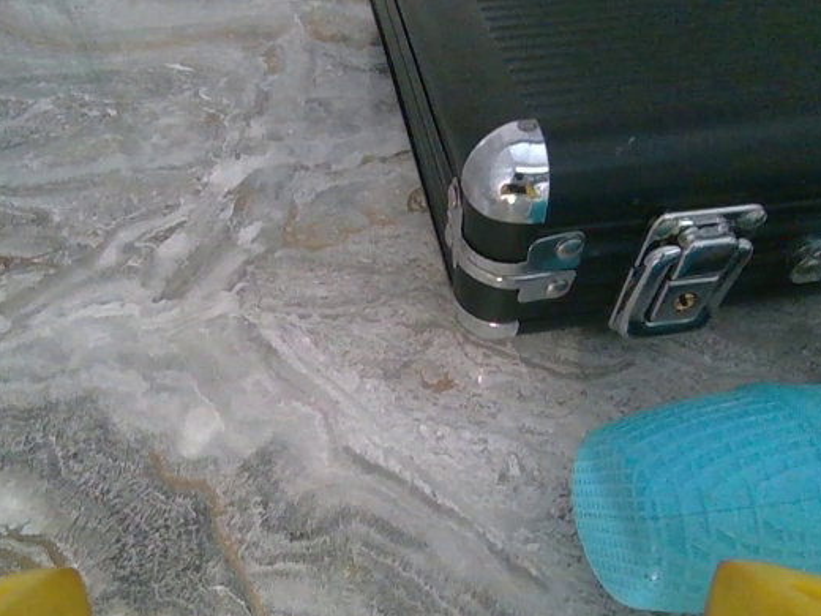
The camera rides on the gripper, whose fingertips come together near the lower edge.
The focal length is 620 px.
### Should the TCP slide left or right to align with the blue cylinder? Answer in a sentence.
Horizontally, the blue cylinder is offset from the gripper to the right.

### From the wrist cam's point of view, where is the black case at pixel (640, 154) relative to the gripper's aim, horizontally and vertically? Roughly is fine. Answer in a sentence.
Lining the jaws up with the black case requires a translation of 52 millimeters right and 56 millimeters up.

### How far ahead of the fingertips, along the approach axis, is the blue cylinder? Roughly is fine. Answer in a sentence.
In the gripper's forward direction, the gap from the tips to the blue cylinder measures 21 millimeters.

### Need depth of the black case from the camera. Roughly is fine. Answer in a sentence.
The depth of the black case is 130 millimeters.

